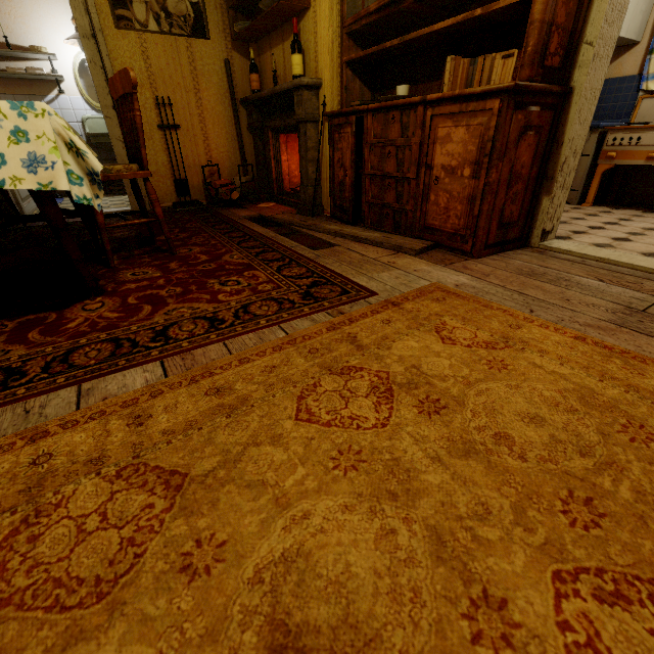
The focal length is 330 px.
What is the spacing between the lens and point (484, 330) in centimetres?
134

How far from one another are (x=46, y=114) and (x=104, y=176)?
2.23 ft

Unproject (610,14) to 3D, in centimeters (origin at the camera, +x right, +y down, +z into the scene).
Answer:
(155, -170, 178)

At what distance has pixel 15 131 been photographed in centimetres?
129

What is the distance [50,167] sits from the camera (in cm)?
134

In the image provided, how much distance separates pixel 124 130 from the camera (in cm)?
224

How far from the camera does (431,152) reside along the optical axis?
225cm

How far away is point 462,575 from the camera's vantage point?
0.59 m

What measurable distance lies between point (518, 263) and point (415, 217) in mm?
828

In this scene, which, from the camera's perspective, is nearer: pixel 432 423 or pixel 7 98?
pixel 432 423

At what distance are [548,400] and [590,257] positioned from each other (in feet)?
5.52

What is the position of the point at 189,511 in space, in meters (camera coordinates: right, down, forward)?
(-0.30, 0.40, 0.70)

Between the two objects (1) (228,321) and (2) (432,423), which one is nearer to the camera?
(2) (432,423)

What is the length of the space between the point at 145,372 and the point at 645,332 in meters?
1.95

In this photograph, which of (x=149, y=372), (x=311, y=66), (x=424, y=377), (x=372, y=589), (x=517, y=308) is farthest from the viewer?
(x=311, y=66)

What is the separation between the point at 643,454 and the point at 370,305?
1044mm

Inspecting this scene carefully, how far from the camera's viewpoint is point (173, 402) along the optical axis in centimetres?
101

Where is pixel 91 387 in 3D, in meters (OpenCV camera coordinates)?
(-0.79, 0.21, 1.10)

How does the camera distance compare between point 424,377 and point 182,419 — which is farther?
point 424,377

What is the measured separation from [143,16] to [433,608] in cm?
526

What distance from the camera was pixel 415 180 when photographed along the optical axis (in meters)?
2.44

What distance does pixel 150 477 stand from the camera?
2.56 ft

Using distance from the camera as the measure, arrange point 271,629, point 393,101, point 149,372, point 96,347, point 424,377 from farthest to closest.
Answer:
point 393,101, point 96,347, point 149,372, point 424,377, point 271,629
